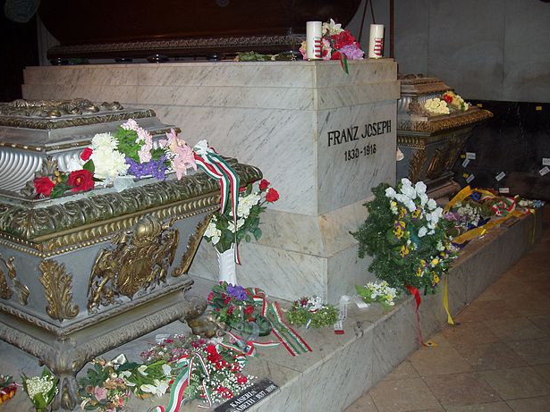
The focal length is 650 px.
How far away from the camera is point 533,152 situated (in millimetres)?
7985

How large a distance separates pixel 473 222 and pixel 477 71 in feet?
10.7

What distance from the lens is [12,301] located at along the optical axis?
3135 mm

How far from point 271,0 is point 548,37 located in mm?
4217

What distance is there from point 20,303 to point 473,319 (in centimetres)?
311

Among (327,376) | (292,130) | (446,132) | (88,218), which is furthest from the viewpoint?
(446,132)

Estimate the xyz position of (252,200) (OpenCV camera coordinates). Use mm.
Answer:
(-139, -33, 4028)

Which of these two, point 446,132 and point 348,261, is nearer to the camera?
point 348,261

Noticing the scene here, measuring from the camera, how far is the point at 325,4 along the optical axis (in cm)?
520

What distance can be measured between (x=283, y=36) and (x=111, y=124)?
79.2 inches

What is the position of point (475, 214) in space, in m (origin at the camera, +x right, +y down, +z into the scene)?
(1.80, 0.07, 5.81)

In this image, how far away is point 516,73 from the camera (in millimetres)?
7951

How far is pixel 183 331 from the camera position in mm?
3773

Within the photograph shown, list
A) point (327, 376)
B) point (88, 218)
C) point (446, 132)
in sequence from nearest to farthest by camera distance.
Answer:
point (88, 218)
point (327, 376)
point (446, 132)

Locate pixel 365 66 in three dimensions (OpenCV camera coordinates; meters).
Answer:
(0.60, -0.93, 4.31)

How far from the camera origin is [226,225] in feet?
13.4

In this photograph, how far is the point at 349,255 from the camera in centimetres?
419

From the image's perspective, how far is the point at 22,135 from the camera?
309cm

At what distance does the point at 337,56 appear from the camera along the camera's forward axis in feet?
13.8

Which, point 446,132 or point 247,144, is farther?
point 446,132

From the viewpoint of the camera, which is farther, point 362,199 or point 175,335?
point 362,199

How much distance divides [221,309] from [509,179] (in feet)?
18.5

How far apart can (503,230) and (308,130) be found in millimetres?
2561
